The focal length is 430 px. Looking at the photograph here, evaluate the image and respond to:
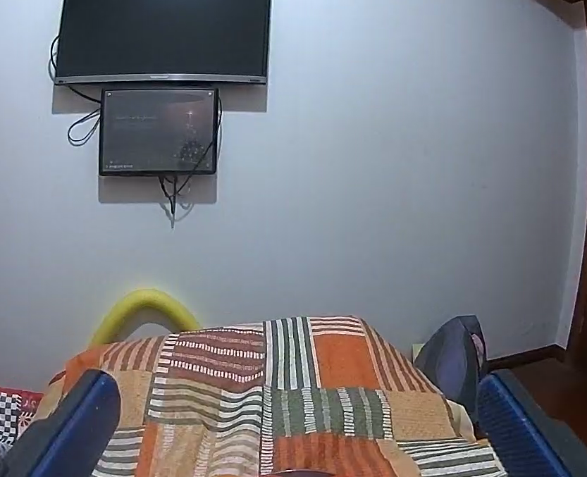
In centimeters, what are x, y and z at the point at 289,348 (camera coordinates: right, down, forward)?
(-0.7, 22.1, 85.6)

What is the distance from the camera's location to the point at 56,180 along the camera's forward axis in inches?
52.40

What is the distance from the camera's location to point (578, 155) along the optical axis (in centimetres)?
196.0

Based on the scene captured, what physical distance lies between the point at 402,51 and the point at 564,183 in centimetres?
115.5

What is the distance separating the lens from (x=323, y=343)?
886 millimetres

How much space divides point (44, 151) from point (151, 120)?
405 millimetres

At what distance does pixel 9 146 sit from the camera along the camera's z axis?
1.259 meters

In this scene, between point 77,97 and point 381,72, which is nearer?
point 77,97

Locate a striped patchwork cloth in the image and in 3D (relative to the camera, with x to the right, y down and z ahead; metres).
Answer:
(229, 416), at (-0.107, 0.292, 0.669)

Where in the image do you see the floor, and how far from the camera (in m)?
(571, 395), 1.754 m

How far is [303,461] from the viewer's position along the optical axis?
1.835 feet

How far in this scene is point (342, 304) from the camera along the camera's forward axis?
66.88 inches

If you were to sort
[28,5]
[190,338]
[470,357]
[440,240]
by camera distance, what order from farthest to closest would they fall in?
[440,240]
[470,357]
[28,5]
[190,338]

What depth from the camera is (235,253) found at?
154.8cm

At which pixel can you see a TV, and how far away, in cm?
(163, 25), 127.4 cm

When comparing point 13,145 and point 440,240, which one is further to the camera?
point 440,240

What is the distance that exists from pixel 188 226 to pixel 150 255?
170mm

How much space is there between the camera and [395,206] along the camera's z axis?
169.2 cm

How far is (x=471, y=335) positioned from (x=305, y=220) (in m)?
0.809

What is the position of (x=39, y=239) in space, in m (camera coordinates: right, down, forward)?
(-0.896, -0.003, 1.342)
